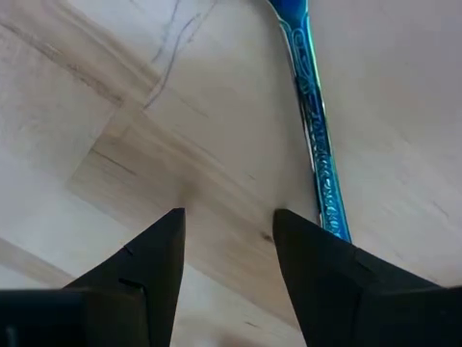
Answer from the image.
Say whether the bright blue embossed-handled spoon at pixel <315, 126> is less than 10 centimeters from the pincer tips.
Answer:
Yes.
